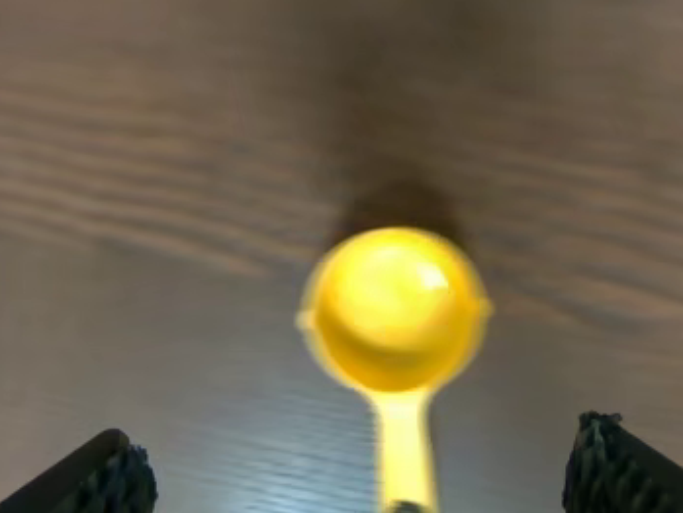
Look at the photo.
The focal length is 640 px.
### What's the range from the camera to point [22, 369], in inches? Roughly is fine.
11 in

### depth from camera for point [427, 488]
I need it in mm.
256 mm

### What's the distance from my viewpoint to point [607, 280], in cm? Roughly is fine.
27 cm

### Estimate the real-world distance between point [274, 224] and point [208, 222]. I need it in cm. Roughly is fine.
3 cm

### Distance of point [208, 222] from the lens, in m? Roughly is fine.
0.28 m

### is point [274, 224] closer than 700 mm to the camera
Yep

